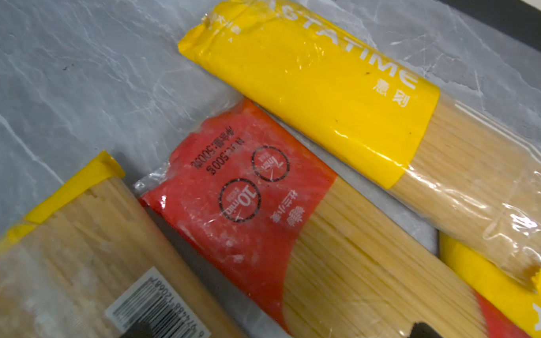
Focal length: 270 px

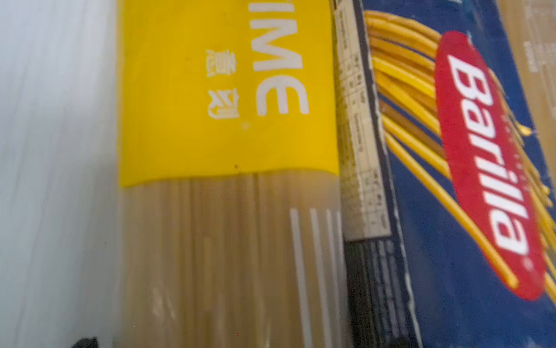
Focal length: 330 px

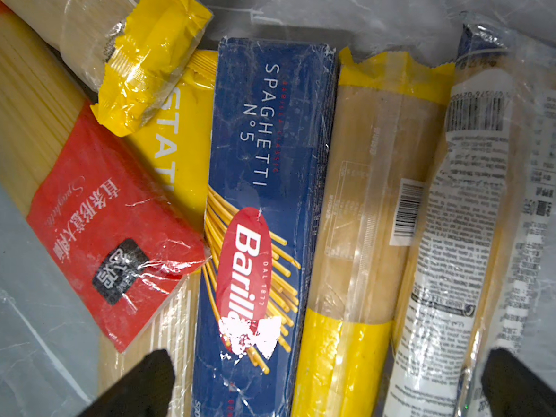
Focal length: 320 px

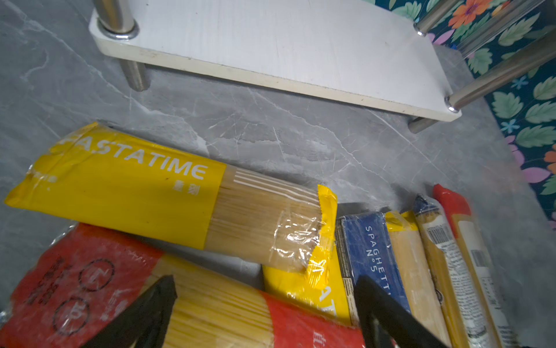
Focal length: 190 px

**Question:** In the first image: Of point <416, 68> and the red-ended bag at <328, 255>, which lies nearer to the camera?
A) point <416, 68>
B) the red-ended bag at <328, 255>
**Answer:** B) the red-ended bag at <328, 255>

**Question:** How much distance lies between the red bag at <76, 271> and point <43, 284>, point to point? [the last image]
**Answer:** 1.8 cm.

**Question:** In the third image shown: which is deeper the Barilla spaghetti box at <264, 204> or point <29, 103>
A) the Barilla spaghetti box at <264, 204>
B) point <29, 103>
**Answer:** B) point <29, 103>

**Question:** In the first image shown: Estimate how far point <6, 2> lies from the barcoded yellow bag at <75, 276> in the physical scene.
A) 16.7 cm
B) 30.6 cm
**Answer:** A) 16.7 cm

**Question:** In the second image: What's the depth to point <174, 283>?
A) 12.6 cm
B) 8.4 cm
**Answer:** B) 8.4 cm

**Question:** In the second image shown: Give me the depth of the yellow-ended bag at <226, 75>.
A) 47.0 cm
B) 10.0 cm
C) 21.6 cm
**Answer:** B) 10.0 cm

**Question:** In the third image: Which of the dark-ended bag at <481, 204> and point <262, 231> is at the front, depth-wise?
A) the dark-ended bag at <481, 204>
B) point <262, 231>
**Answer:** A) the dark-ended bag at <481, 204>

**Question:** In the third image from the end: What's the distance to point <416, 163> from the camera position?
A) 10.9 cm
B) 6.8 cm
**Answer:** A) 10.9 cm

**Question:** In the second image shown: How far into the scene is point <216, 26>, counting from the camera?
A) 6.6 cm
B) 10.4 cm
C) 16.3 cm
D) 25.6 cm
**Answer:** B) 10.4 cm

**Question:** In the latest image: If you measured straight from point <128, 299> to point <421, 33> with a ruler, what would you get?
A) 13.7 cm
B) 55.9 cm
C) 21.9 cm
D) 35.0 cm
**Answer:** B) 55.9 cm

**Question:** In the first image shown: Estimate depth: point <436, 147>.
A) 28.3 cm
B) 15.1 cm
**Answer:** B) 15.1 cm

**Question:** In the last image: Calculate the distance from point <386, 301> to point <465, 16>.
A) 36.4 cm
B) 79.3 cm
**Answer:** B) 79.3 cm

